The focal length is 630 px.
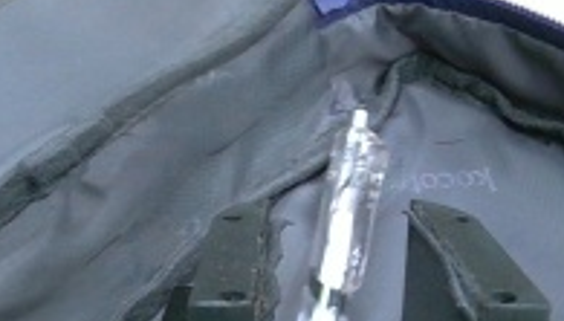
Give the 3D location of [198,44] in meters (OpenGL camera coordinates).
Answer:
(-0.021, 0.029, -0.160)

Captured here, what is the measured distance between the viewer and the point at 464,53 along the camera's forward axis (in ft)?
0.62

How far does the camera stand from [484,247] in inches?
3.41

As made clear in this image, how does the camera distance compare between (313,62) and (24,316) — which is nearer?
(24,316)

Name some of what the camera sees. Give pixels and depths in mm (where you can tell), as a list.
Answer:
- open pencil case [24, 195]: 133 mm
- clear pen [331, 264]

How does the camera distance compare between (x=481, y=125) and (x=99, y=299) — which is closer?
(x=99, y=299)

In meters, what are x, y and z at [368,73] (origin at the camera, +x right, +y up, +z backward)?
(0.027, 0.026, -0.198)

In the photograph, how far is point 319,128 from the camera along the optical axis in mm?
186

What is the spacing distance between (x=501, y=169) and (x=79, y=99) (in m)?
0.12

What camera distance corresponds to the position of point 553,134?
0.18 m

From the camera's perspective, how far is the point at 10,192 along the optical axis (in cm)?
13.0

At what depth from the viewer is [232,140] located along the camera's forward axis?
0.562 feet

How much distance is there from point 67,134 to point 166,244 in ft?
0.12

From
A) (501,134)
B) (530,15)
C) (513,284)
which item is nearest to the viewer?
(513,284)

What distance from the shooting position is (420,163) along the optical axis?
18.6 centimetres

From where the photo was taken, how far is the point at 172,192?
0.16 metres

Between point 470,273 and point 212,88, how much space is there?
0.10 metres

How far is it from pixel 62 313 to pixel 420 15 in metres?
0.13
